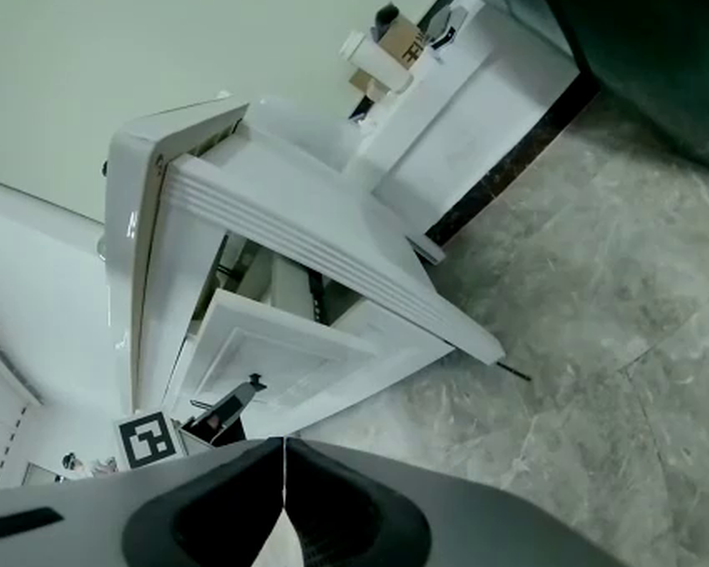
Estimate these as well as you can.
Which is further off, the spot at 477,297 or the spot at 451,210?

the spot at 451,210

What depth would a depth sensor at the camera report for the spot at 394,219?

77.1 centimeters

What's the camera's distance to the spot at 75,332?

93.7 centimeters

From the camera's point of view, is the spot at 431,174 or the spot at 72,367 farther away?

the spot at 72,367

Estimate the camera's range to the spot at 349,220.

52.1 centimeters

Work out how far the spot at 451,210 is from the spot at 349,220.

44.8 centimeters

